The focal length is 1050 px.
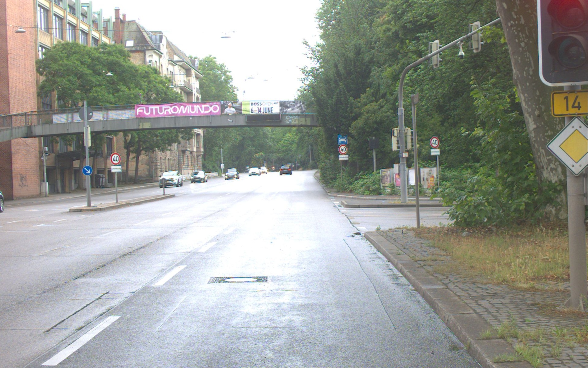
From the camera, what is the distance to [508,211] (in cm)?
2114

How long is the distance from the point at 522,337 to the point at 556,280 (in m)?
4.44

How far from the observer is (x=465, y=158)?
5803cm

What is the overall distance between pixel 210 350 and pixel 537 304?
3.71 metres

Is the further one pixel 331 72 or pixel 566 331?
pixel 331 72

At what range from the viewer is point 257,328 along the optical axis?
10174 mm

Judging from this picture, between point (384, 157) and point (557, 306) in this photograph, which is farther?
point (384, 157)

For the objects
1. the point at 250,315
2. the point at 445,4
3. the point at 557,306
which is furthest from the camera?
the point at 445,4

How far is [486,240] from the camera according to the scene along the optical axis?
63.4ft

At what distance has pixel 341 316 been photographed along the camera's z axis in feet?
36.1

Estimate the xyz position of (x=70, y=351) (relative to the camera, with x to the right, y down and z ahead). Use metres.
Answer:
(-1.86, 1.43, 8.84)

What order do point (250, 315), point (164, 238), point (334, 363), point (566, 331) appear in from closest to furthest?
point (334, 363), point (566, 331), point (250, 315), point (164, 238)

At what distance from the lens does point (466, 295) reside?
38.1 feet

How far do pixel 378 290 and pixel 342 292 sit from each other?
45 centimetres

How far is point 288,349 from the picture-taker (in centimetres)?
895

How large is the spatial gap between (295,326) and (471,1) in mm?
46572

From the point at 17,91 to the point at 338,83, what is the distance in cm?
2674

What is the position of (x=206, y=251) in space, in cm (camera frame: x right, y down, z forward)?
(-163, 133, 1997)

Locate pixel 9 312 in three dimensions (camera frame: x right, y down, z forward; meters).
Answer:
(-3.13, 1.46, 11.62)

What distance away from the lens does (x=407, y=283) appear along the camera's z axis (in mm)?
13865

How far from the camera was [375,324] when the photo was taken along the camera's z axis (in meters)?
10.4

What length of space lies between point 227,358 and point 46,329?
8.45 feet

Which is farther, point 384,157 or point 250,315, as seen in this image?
point 384,157
